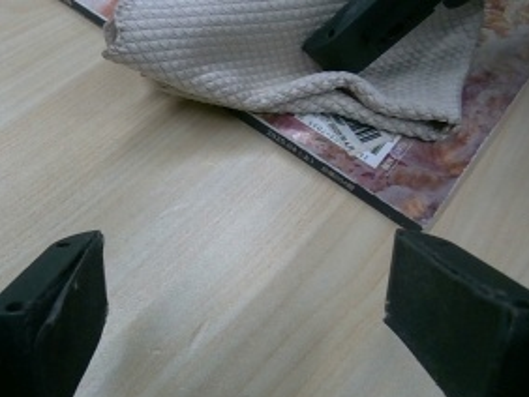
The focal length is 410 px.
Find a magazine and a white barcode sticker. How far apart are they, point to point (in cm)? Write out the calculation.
Magazine: pixel (398, 171), depth ≈ 14.3 cm
White barcode sticker: pixel (368, 145), depth ≈ 14.8 cm
Offset in the image plane ≈ 1.3 cm
Depth offset = 14.8 - 14.3 = 0.5 cm
Distance = √(offset in the image plane² + depth offset²) = √(1.3² + 0.5²) = 1.4 cm
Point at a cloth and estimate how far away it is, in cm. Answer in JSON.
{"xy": [214, 47], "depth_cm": 13.8}
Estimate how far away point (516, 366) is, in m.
0.063
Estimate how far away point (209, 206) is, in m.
0.143
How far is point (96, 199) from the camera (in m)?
0.144
